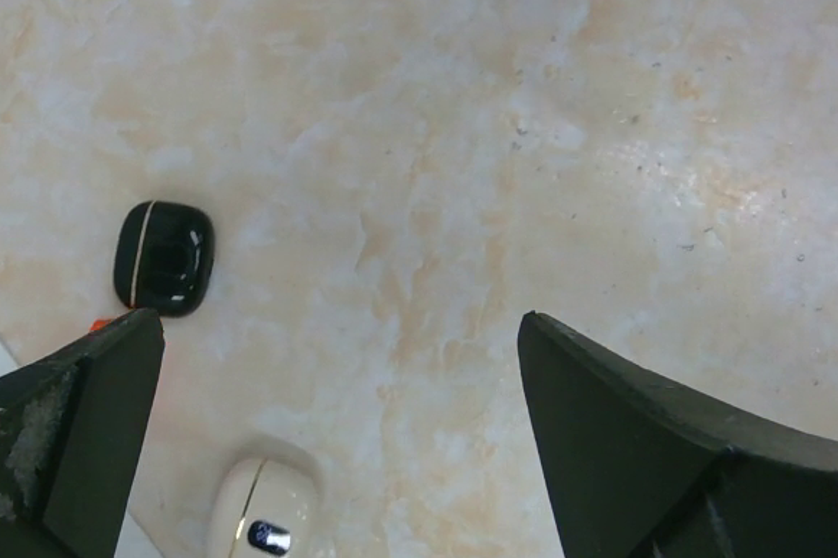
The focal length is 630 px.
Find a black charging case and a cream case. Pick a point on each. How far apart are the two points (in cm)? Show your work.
Black charging case: pixel (162, 257), depth ~ 28.1 cm
Cream case: pixel (263, 522), depth ~ 26.3 cm
Gap across the image ~ 12.2 cm
Depth gap = 28.1 - 26.3 = 1.8 cm
Straight-line distance = sqrt(gap across the image**2 + depth gap**2) = sqrt(12.2**2 + 1.8**2) = 12.3 cm
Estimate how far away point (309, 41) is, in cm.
30.4
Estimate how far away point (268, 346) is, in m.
0.294
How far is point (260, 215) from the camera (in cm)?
30.0
